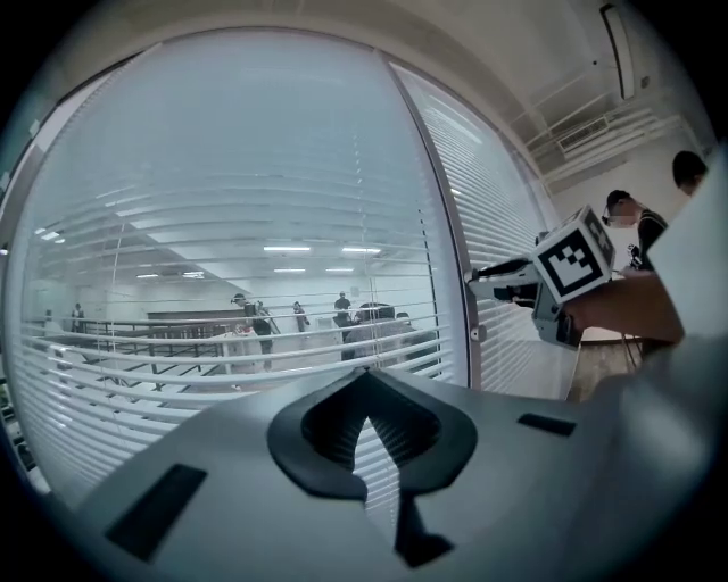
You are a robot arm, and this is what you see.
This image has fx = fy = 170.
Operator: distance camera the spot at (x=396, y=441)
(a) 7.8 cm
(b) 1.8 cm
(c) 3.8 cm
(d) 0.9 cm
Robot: (a)
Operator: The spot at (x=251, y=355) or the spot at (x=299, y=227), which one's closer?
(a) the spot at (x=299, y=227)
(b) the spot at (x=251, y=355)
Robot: (b)
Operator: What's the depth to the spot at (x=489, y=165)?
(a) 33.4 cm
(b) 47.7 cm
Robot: (b)
